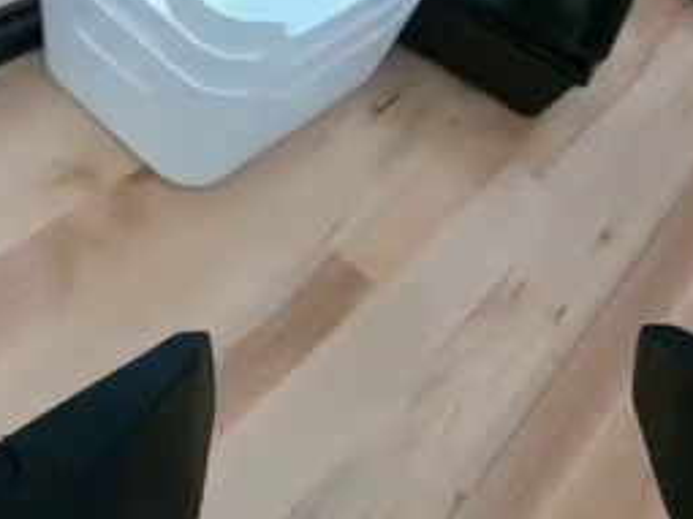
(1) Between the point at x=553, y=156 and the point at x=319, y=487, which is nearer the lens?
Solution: Looking at the point at x=319, y=487 and the point at x=553, y=156, the camera sits closer to the point at x=319, y=487.
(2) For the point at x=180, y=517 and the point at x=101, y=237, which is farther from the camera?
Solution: Between the point at x=180, y=517 and the point at x=101, y=237, the one lying at greater depth is the point at x=101, y=237.
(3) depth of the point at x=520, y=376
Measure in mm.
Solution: The camera is separated from the point at x=520, y=376 by 461 millimeters.
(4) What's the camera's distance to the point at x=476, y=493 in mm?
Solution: The point at x=476, y=493 has a depth from the camera of 414 millimeters.
